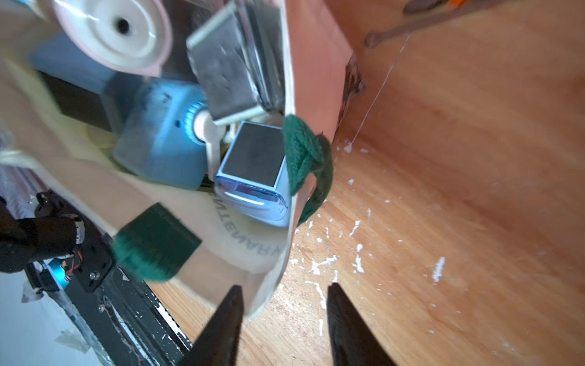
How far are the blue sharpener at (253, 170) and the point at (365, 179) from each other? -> About 18.5cm
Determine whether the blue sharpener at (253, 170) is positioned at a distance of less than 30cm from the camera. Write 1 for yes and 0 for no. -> 1
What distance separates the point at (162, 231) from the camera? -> About 13.0cm
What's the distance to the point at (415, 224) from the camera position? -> About 25.6cm
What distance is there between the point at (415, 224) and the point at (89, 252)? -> About 51.6cm
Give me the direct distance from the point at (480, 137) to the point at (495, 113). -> About 3.3cm
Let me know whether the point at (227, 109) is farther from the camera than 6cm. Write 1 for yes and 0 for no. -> 1
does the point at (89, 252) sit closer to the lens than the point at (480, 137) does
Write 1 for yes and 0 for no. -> 0
